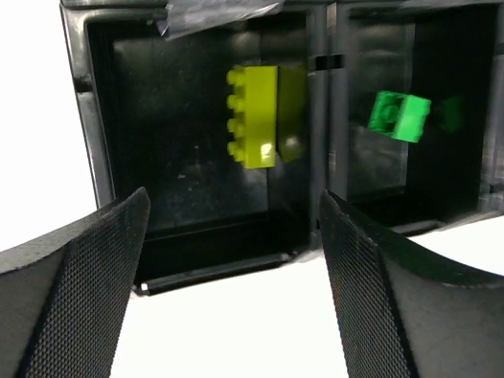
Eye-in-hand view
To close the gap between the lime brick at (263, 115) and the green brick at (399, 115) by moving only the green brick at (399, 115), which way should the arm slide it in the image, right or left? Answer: left
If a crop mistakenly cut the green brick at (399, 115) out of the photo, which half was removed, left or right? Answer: right
